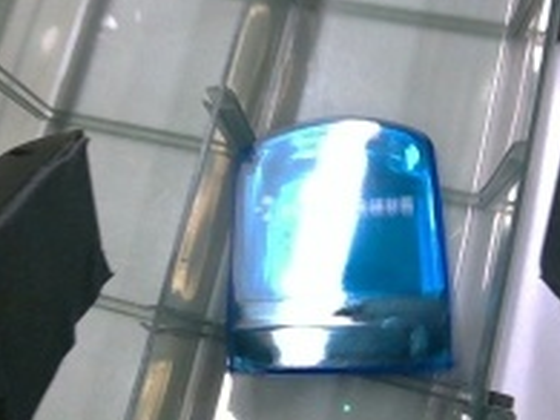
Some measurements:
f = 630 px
<question>Which is farther from the spot the photo was taken from, the point at x=153, y=415 or the point at x=47, y=205?</question>
<answer>point at x=153, y=415</answer>
<question>How far from the camera would you say the point at x=504, y=401 is? Use centimeters. A rough figure will do. Number only.</question>
<answer>12</answer>
<question>Judging from the image, how far is the point at x=47, y=205 from the point at x=153, y=415? Use centimeters. A rough figure will do. Number only.</question>
<answer>9</answer>
